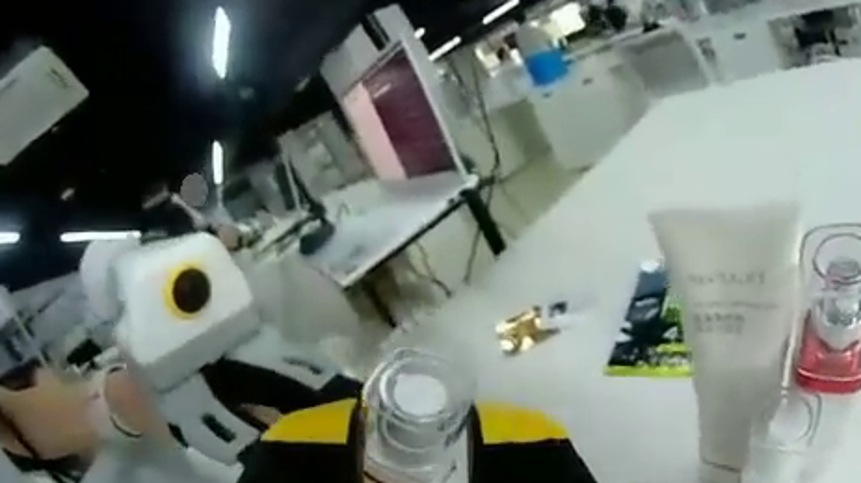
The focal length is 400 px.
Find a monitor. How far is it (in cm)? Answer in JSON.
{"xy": [400, 134], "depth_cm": 68.4}
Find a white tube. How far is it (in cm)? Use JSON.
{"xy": [731, 257], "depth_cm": 10.6}
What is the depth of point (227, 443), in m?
0.13
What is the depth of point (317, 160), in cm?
541.6
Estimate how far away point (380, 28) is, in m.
0.69
